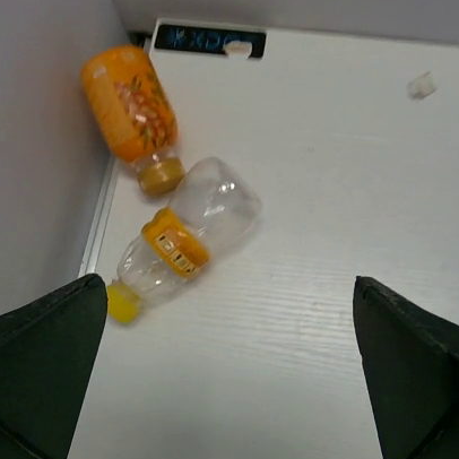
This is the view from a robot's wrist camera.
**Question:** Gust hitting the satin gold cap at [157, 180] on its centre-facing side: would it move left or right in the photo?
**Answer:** left

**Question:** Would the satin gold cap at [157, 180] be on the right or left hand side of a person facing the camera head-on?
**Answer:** right

